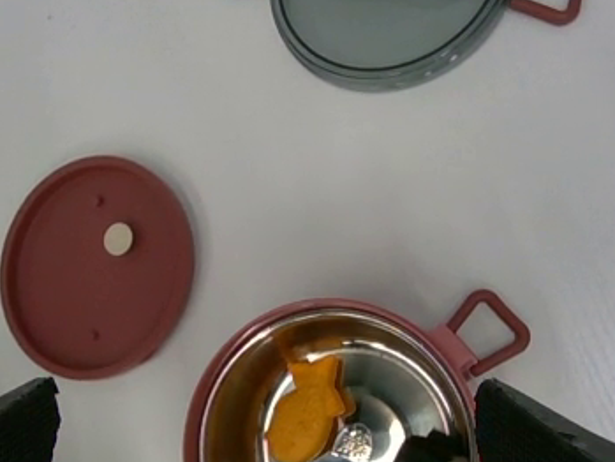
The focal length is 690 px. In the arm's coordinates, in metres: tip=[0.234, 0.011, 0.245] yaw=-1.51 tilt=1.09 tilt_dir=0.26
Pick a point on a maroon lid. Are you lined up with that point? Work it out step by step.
Maroon lid: at (96, 265)
Spot straight below the gripper: (422, 408)
Offset right in the picture: about -0.208 m
Offset up in the picture: about 0.092 m
Picture right, in the arm's axes = (cos(yaw), sin(yaw)) = (cos(-1.51), sin(-1.51)) = (0.061, -0.998)
Picture up, in the arm's axes = (-sin(yaw), cos(yaw)) = (0.998, 0.061)
Move = offset right * picture right + offset up * picture up = -0.208 * (0.061, -0.998) + 0.092 * (0.998, 0.061) = (0.079, 0.213) m
Target = tip + move = (0.234, 0.011) + (0.079, 0.213) = (0.313, 0.224) m
Distance to move = sqrt(0.079^2 + 0.213^2) = 0.227 m
Lined up (within 0.02 m)? 0.227 >= 0.02, so no
